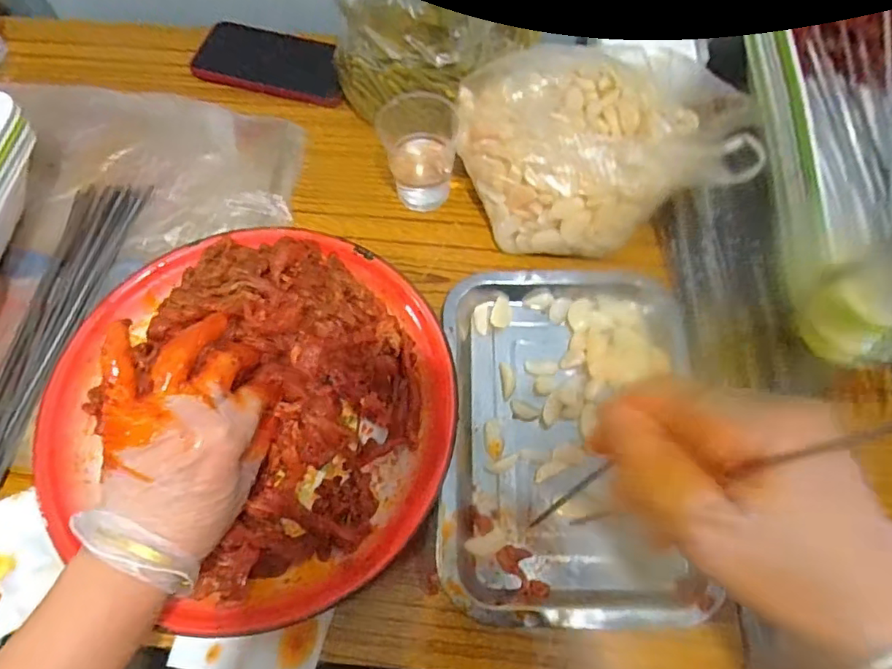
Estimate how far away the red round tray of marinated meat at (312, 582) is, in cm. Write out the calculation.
Opposite edges: (34, 432), (455, 432)
Actual span ≈ 30.0 cm
Span in the image = 455 - 34 = 421 px
Focal length ≈ 540 px
Distance = focal length · actual span / span in the image = 540 · 30.0 / 421 = 38.5 cm
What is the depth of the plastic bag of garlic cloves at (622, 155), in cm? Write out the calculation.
Opposite edges: (457, 154), (766, 155)
Actual span ≈ 25.4 cm
Span in the image = √((766 - 457)² + (155 - 154)²) = 309 px
Distance = focal length · actual span / span in the image = 540 · 25.4 / 309 = 44.4 cm
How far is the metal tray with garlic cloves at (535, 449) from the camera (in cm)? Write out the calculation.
Opposite edges: (577, 270), (577, 630)
Actual span ≈ 26.3 cm
Span in the image = 630 - 270 = 360 px
Distance = focal length · actual span / span in the image = 540 · 26.3 / 360 = 39.5 cm
